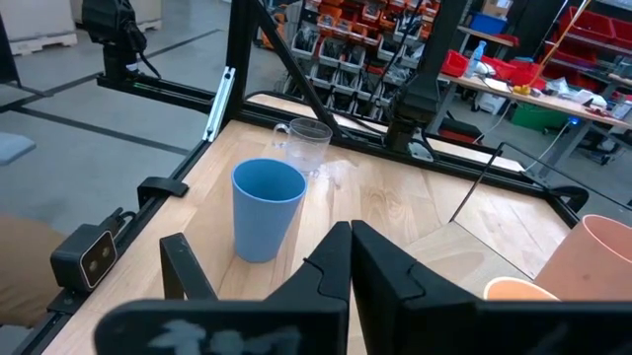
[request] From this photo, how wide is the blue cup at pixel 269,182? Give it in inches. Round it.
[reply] about 3 inches
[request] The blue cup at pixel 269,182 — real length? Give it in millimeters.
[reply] about 121 millimeters
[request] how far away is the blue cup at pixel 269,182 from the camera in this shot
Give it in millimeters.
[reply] about 386 millimeters
